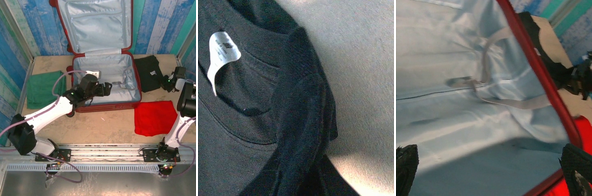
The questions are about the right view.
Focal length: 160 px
| forward reach from the fingertips to the pale strap at pixel 514,104 (millimeters) | 217 |
| the pale strap at pixel 514,104 L-R distance from jaws (millimeters) | right 52 |
